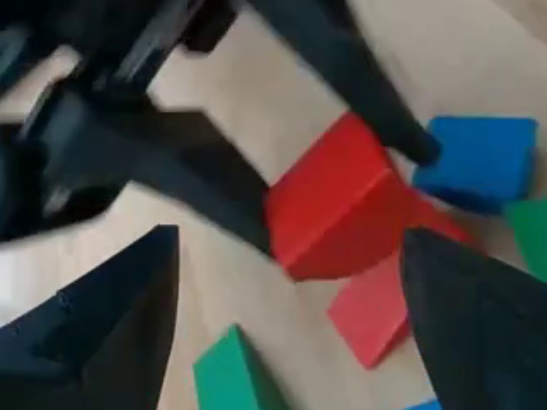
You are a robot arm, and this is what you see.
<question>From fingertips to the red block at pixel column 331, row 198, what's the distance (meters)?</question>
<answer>0.026</answer>
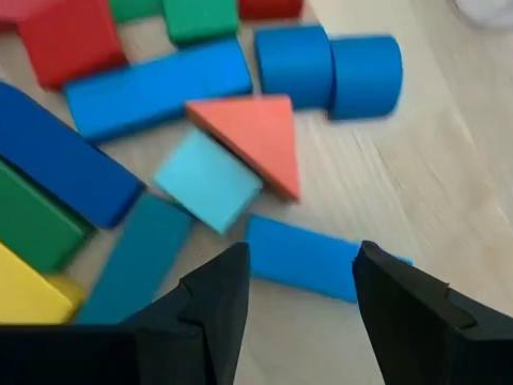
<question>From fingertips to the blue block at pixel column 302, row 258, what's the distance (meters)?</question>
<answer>0.039</answer>
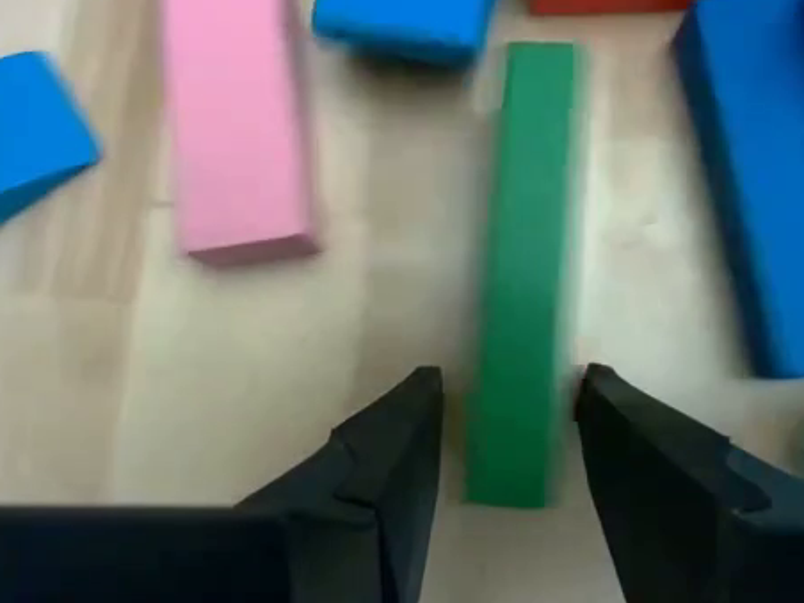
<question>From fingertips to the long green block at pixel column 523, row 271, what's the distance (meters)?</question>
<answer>0.025</answer>
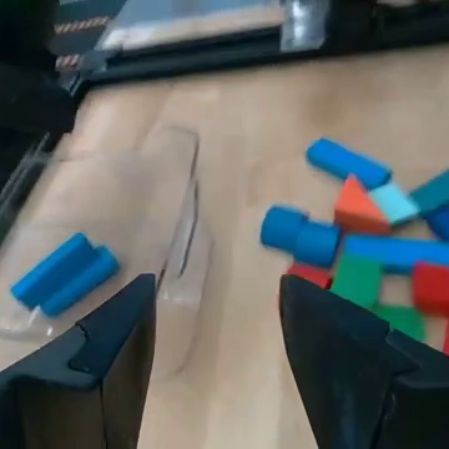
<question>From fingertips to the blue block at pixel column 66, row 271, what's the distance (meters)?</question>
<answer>0.253</answer>
